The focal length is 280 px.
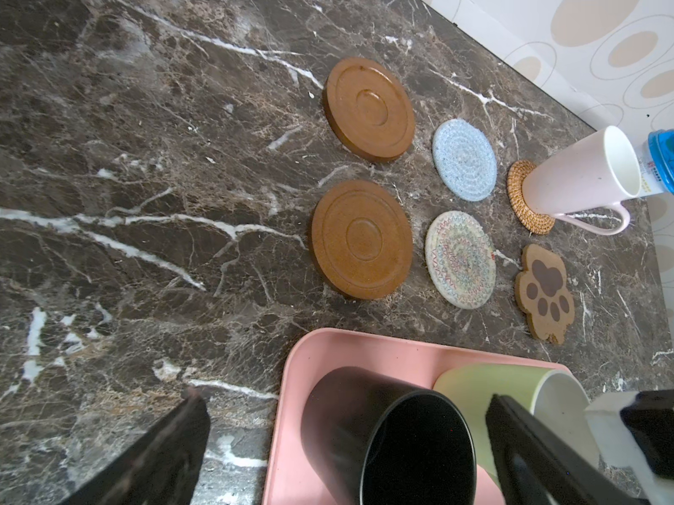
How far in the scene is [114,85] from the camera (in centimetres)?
21.8

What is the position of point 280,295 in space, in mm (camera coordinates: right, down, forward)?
(-46, 33, 236)

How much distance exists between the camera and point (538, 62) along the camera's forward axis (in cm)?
48.7

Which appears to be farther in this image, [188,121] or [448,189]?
[448,189]

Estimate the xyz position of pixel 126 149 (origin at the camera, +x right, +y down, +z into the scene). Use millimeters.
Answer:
(-153, -71, 213)

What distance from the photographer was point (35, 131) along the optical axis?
0.638 feet

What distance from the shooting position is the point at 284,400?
21.8 cm

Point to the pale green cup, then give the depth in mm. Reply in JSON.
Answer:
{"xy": [486, 385], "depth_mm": 229}

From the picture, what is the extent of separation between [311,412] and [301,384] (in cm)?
2.2

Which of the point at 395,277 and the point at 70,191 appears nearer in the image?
the point at 70,191

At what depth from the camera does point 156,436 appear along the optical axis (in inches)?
2.97

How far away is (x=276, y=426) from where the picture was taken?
8.05 inches

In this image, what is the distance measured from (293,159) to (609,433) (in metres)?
0.281

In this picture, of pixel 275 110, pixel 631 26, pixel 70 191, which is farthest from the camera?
pixel 631 26

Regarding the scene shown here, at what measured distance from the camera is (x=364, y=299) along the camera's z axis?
0.258 metres

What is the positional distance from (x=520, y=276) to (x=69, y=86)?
0.473 m

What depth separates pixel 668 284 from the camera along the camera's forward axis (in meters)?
0.578

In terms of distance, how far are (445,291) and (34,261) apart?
1.064 ft
